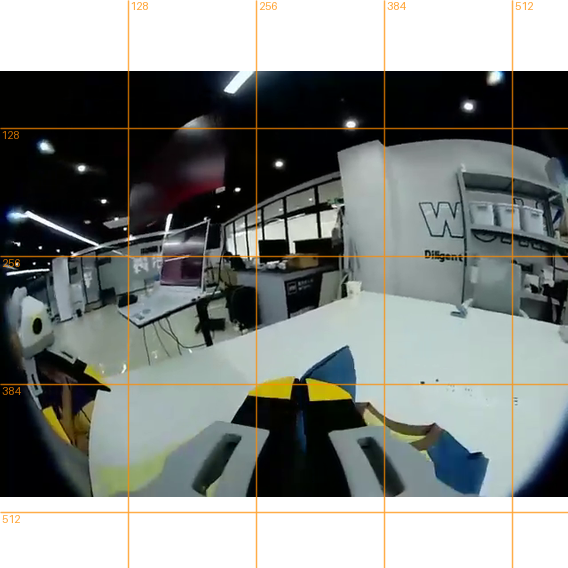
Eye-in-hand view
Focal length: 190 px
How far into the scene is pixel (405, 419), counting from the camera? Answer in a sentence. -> It's about 0.6 ft away.
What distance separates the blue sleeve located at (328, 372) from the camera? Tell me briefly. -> Roughly 0.5 ft from the viewpoint.
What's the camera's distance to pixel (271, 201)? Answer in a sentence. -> It's about 14.9 ft away.
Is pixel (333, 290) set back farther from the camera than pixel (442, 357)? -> Yep.
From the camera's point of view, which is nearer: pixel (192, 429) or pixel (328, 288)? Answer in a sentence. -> Pixel (192, 429) is nearer.
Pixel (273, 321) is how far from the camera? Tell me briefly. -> About 8.0 ft from the camera.
